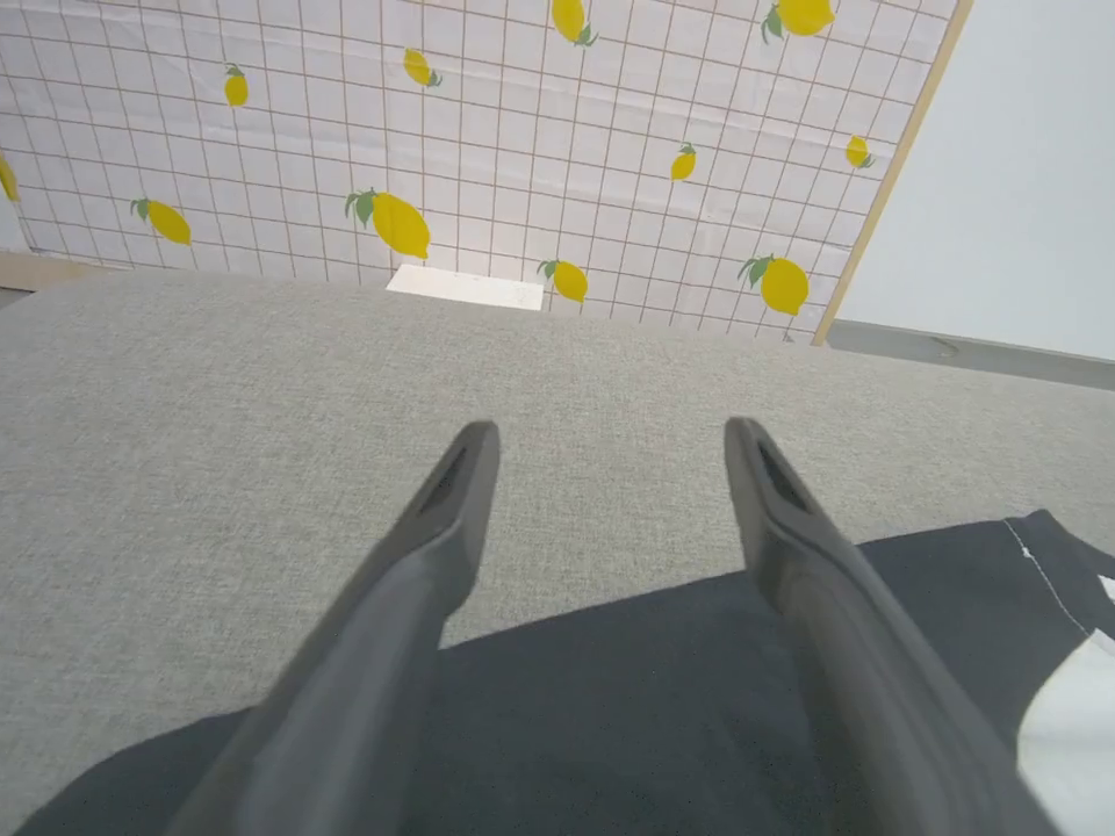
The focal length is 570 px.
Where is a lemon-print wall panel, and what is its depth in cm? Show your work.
Location: (429, 139)
Opposite edges: (14, 172), (890, 172)
Apparent size = 890 - 14 = 876 px
True size: about 122.1 cm
Depth = focal length * true size / apparent size = 570 * 122.1 / 876 = 79.4 cm
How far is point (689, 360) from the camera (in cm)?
34.2
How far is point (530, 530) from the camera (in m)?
0.211
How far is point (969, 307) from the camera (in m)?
1.104
